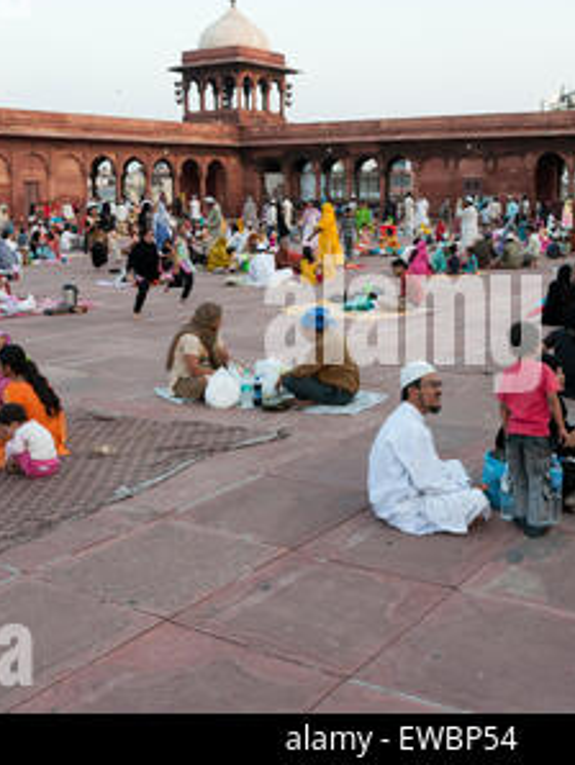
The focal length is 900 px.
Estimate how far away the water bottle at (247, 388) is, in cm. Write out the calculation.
Endpoints: (247, 369), (246, 408)
Actual span ≈ 25.3 cm
Span in pixels = sqrt((247 - 246)^2 + (408 - 369)^2) = 39 px
Depth = focal length * actual span / span in pixels = 900 * 25.3 / 39 = 583.8 cm
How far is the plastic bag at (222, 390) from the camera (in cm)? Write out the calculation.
Endpoints: (222, 368), (222, 409)
Actual span ≈ 26.3 cm
Span in pixels = 409 - 368 = 41 px
Depth = focal length * actual span / span in pixels = 900 * 26.3 / 41 = 577.3 cm
